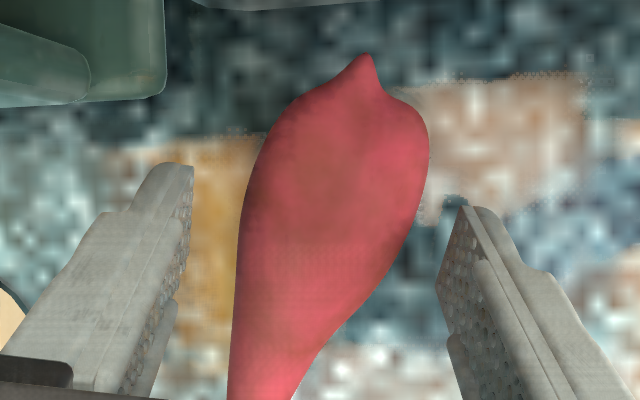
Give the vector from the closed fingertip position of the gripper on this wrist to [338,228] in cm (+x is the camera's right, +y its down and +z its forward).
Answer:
(0.4, -0.1, -1.0)

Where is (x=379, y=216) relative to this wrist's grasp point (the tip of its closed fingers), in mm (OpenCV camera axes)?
(15, -4, -11)

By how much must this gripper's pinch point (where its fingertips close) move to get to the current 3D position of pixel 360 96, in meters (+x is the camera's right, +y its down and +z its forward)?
(0.011, -0.036, -0.004)

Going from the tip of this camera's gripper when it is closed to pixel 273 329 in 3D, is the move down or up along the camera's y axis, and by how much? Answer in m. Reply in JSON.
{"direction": "down", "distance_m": 0.026}

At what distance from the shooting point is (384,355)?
18.9cm

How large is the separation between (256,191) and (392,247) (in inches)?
1.56

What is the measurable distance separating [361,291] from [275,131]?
1.93 inches

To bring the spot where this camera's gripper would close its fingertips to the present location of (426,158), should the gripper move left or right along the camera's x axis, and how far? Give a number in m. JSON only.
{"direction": "right", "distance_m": 0.028}

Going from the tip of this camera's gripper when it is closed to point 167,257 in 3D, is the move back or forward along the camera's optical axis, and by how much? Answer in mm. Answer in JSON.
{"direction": "back", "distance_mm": 45}

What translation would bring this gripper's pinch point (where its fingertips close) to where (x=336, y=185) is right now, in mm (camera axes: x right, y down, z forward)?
(4, -12, -10)

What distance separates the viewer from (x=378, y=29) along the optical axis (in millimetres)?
182

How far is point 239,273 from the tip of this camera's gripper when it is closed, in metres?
0.027

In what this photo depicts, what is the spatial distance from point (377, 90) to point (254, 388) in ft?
0.292

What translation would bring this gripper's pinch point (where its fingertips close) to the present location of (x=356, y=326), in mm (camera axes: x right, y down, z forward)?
(12, 35, 37)

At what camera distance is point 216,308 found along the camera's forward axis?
19.8 cm

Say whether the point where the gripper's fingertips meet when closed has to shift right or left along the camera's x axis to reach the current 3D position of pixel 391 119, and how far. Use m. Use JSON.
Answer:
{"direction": "right", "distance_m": 0.019}

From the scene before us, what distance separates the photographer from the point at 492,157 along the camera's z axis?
0.588 ft

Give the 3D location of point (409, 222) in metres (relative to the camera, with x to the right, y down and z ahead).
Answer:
(0.024, 0.006, 0.149)

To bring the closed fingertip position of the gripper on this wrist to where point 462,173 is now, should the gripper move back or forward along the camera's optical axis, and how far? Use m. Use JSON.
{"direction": "forward", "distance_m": 0.028}

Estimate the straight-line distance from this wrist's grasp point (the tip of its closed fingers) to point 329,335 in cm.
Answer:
3.0
